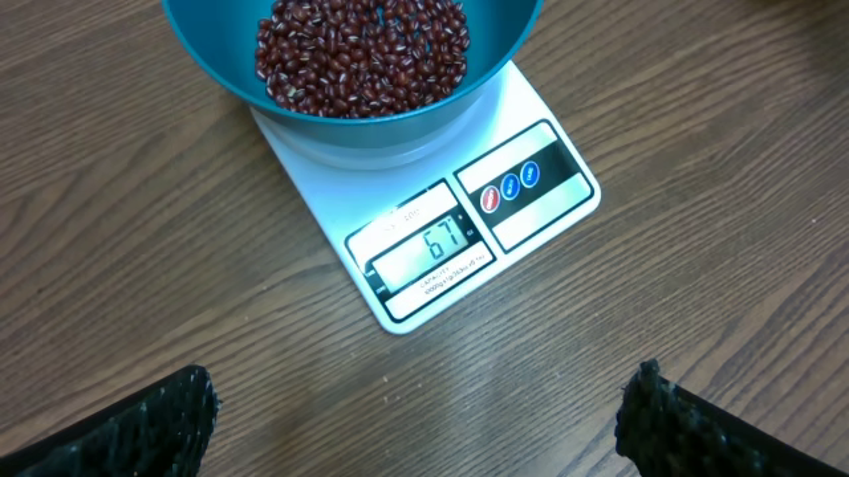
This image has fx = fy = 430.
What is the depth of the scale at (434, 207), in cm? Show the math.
Actual size ≈ 15.0 cm
Edge pixels: (322, 227), (538, 95)
Apparent size = √((538 − 322)² + (227 − 95)²) = 253 px
Depth = focal length × actual size ÷ apparent size = 430 × 15.0 ÷ 253 = 25.5 cm
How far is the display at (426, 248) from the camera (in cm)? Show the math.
Actual size ≈ 5.0 cm
Edge pixels: (381, 277), (458, 229)
Apparent size = √((458 − 381)² + (277 − 229)²) = 91 px
Depth = focal length × actual size ÷ apparent size = 430 × 5.0 ÷ 91 = 23.6 cm
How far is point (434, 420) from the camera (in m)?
0.24
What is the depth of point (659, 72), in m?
0.29
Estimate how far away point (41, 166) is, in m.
0.26
